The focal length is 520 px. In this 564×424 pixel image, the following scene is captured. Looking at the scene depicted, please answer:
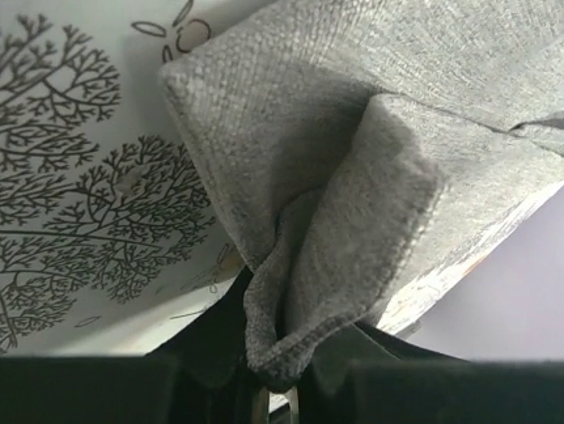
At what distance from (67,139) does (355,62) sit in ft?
0.16

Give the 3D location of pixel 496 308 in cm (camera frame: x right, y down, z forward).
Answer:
(27.4, 12.2, 65.2)

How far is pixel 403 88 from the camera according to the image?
0.340 feet

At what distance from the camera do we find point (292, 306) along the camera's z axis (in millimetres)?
101

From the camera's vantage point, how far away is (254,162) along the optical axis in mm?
92

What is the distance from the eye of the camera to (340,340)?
0.09 meters

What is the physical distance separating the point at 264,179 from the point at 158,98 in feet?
0.09

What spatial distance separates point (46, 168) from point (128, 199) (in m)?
0.02

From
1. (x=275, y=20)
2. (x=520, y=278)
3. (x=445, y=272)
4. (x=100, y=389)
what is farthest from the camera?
(x=520, y=278)

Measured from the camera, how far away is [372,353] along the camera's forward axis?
0.08 m

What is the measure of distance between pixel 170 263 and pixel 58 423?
0.286 ft

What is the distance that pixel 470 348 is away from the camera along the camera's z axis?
0.69 m

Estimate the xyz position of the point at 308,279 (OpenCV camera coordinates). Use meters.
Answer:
(0.005, 0.013, 0.098)

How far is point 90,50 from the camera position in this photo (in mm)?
62

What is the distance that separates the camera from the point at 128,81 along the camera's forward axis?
69mm

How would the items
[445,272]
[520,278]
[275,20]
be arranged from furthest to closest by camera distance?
[520,278] → [445,272] → [275,20]

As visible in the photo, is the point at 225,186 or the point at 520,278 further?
the point at 520,278

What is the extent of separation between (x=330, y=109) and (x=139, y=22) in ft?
0.13

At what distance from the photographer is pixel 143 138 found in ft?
0.26

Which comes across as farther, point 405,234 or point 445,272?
point 445,272

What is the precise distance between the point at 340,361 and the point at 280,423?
458 millimetres

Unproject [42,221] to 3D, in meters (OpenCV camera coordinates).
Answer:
(-0.037, 0.002, 0.080)

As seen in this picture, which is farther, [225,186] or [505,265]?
[505,265]
